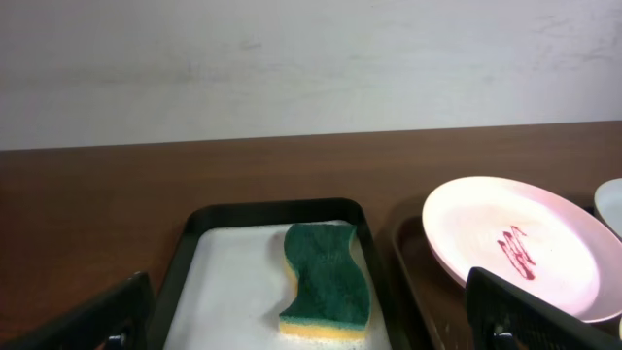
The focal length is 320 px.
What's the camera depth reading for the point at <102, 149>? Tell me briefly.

Somewhere near 596 mm.

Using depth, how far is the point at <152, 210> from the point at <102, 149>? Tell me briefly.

Close to 269 mm.

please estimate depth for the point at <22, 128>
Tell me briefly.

It's roughly 590 mm from the lens.

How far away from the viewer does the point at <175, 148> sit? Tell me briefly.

594 mm, roughly.

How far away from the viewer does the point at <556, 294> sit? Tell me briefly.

286 mm.

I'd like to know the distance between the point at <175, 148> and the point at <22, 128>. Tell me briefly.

Around 291 mm.

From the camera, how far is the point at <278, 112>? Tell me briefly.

Estimated at 609 mm.

